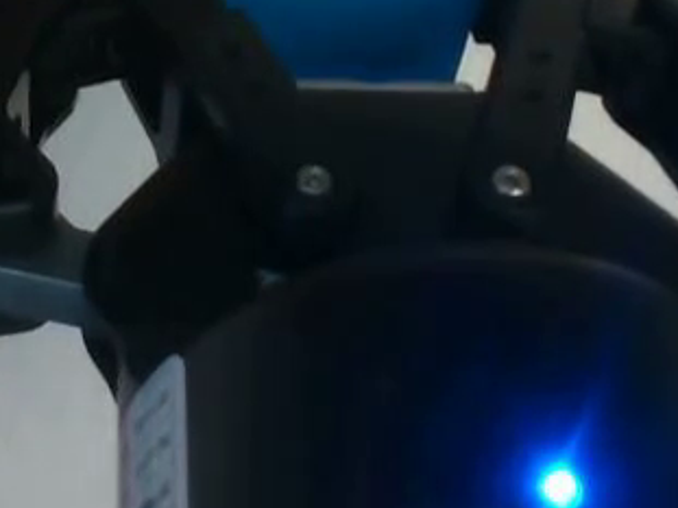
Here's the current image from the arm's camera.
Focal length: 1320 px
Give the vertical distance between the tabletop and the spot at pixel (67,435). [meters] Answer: ~0.00 metres
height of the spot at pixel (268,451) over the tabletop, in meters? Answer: ~0.28 metres
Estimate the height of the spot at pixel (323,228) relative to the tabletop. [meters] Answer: ~0.25 metres
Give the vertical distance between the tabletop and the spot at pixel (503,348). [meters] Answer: ~0.28 metres
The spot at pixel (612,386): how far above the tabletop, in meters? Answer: ~0.28 metres
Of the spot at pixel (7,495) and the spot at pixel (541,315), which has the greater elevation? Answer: the spot at pixel (541,315)
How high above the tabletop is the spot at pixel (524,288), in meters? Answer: ~0.27 metres
